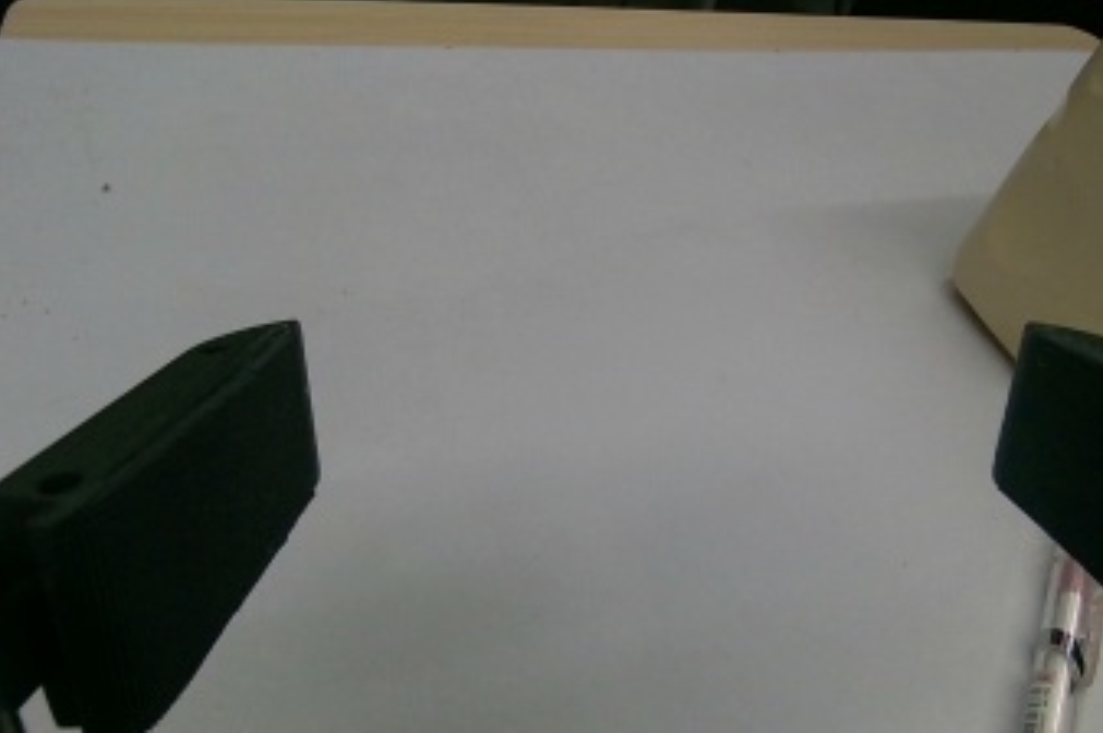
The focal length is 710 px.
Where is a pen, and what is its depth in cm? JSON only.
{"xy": [1075, 607], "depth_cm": 20.6}
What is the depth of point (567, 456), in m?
0.210
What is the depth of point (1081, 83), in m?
0.230
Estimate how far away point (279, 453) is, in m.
0.080
